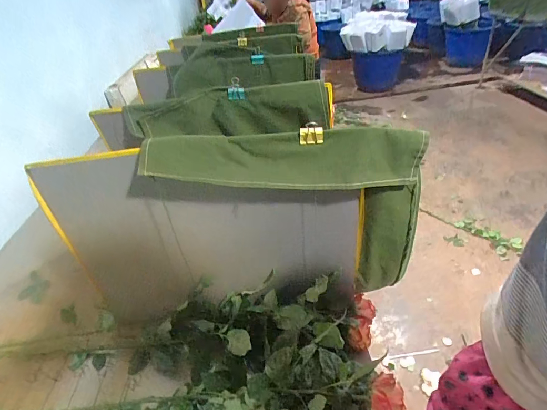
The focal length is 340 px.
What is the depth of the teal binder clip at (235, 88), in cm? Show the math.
Opposite edges: (236, 76), (236, 100)
True size: about 4.8 cm
Size in pixels = 100 - 76 = 24 px
Distance from the camera = focal length * true size / size in pixels = 340 * 4.8 / 24 = 68.0 cm
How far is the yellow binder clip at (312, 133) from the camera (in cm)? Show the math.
Opposite edges: (298, 133), (323, 133)
True size: about 3.5 cm
Size in pixels = 323 - 298 = 25 px
Distance from the camera = focal length * true size / size in pixels = 340 * 3.5 / 25 = 47.6 cm
